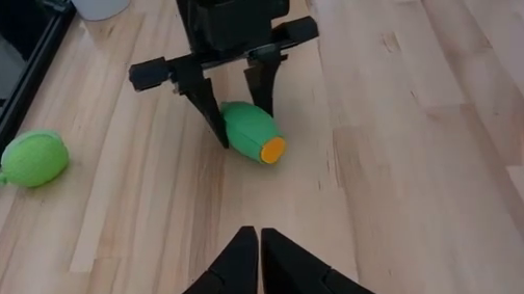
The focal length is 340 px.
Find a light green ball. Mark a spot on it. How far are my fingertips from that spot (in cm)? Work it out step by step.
Where the fingertips would meet: at (259, 247), depth ≈ 11.0 cm
Light green ball: at (35, 155), depth ≈ 35.1 cm
Ahead = object depth − fingertip depth = 35.1 − 11.0 = 24.1 cm
Right of the fingertips ≈ -21.3 cm
Down from the fingertips ≈ -5.4 cm
Total distance = √(ahead² + right² + down²) = √(24.1² + (-21.3)² + (-5.4)²) = 32.6 cm
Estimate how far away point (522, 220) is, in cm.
26.5
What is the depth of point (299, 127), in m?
0.355
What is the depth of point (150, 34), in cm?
49.7
